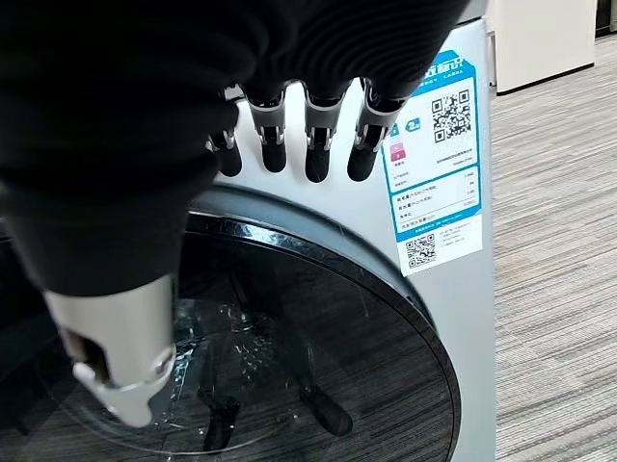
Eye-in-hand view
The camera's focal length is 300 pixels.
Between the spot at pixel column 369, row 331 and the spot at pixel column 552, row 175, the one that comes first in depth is the spot at pixel column 369, row 331.
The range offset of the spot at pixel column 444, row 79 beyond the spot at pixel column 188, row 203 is 100 mm.
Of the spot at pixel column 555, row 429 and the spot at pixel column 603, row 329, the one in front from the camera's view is the spot at pixel column 555, row 429.
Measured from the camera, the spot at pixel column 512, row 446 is 500 mm away.
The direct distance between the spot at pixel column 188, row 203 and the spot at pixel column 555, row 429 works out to 712 mm.
